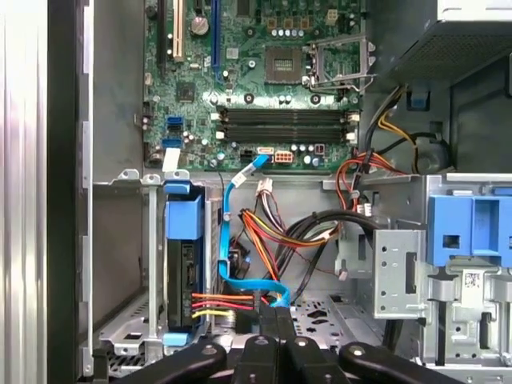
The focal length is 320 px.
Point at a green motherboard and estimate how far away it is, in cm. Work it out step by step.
Pixel: (250, 78)
Edges: (144, 84), (358, 86)
Size in the image = √((358 − 144)² + (86 − 84)²) = 214 px
Physical size ≈ 23.9 cm
Distance from the camera = focal length × physical size ÷ size in the image = 320 × 23.9 ÷ 214 = 35.7 cm
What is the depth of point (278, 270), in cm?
31.1
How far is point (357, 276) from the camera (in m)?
0.32
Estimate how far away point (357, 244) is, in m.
0.32
